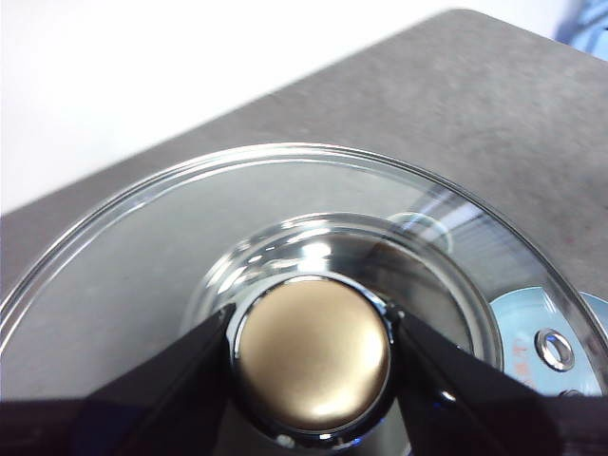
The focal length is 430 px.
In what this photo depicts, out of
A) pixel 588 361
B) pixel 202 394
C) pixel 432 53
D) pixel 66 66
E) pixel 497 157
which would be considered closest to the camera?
pixel 202 394

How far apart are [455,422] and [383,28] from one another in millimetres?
925

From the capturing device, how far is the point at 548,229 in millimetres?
559

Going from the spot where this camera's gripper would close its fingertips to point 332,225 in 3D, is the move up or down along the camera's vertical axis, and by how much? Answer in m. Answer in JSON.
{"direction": "up", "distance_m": 0.028}

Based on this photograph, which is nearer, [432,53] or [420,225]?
[420,225]

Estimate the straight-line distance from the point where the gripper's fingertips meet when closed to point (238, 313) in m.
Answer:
0.03

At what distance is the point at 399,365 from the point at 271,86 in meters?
0.75

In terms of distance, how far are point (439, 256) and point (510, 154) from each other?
54.6 centimetres

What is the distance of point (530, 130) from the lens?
27.07 inches

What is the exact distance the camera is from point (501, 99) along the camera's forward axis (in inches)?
29.26

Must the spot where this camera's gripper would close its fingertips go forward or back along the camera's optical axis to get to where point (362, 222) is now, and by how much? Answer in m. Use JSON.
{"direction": "forward", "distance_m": 0.054}

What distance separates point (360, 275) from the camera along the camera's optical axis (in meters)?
0.18

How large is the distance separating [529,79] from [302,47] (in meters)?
0.41

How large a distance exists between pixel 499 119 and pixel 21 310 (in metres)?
0.72

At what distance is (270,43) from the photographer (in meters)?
0.73

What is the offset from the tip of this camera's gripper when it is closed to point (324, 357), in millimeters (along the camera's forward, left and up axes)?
(-33, -3, -3)

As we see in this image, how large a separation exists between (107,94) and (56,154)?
11.3 centimetres

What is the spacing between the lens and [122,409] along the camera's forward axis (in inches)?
2.63

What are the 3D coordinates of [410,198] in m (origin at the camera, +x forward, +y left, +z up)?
(0.189, -0.044, 0.013)

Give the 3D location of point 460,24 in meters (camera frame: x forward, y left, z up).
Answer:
(0.921, -0.317, 0.435)

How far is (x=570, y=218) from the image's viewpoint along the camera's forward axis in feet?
1.86

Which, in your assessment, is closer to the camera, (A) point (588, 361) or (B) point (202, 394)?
(B) point (202, 394)

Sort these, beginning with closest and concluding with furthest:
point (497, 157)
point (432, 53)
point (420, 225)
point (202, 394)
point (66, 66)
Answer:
point (202, 394) < point (420, 225) < point (66, 66) < point (497, 157) < point (432, 53)

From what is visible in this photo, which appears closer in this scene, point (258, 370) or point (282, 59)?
point (258, 370)

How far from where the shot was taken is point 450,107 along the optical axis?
0.73 metres

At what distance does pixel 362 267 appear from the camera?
0.605 ft

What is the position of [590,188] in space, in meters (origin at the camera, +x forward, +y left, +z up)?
(0.602, -0.388, 0.056)
